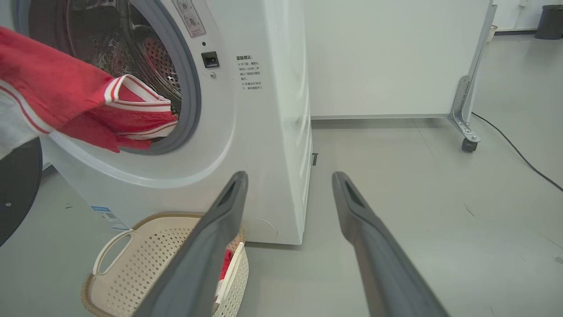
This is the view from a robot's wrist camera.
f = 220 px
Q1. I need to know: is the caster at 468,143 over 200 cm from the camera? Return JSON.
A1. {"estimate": false}

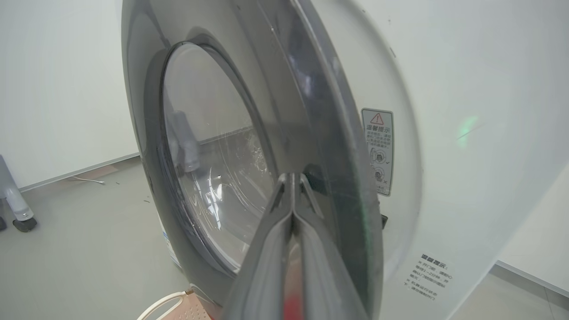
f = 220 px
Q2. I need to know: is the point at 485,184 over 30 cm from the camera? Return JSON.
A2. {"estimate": false}

